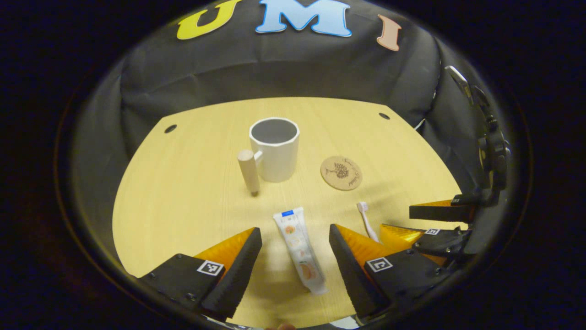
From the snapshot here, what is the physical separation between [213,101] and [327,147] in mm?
573

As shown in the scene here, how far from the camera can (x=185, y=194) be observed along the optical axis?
25.2 centimetres

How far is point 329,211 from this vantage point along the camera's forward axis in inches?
10.34

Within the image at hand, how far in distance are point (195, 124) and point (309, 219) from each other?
1.734 feet

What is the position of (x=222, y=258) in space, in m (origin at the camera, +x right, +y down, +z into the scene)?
(-0.051, 0.076, 0.076)

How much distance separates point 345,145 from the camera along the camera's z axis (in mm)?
397

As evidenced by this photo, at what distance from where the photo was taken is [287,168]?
281 mm

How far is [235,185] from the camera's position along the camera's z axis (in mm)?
285

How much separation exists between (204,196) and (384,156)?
0.48m

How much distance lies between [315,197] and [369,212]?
125mm

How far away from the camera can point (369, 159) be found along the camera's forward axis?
36.5cm

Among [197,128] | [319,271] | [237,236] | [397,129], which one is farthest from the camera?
[397,129]

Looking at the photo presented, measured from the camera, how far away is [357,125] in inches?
18.90

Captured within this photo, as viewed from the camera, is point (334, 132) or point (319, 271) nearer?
point (319, 271)

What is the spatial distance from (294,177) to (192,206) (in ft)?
0.76

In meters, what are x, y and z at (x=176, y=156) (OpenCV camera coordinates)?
(-0.341, -0.033, 0.326)

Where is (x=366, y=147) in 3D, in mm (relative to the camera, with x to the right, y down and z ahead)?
(225, -64, 398)

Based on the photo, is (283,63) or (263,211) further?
(283,63)

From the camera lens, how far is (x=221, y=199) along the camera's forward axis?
25.8 centimetres

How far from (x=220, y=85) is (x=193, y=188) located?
20.85 inches

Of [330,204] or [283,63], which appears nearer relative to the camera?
[330,204]

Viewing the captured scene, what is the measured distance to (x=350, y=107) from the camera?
0.59 metres

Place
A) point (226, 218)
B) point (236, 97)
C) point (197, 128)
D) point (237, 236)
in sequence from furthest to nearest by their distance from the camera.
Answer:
1. point (236, 97)
2. point (197, 128)
3. point (226, 218)
4. point (237, 236)
